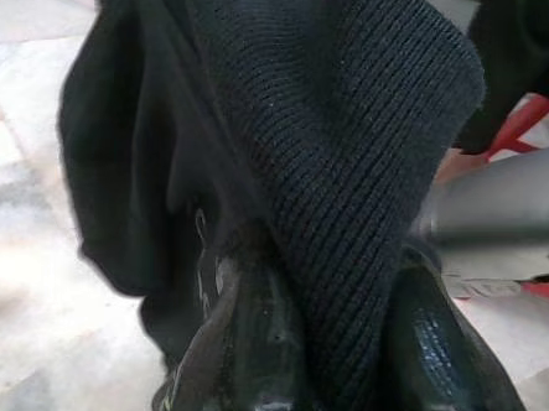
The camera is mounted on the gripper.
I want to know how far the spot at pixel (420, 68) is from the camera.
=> 68 mm
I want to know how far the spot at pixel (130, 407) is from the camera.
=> 804 mm
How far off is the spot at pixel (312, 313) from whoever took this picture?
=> 63 mm
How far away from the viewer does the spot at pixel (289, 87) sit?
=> 76 mm
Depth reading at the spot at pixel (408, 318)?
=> 61 mm
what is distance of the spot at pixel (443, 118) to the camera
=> 70 mm
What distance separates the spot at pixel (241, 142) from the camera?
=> 76 mm
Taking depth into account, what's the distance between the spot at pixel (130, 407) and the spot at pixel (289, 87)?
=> 836 mm
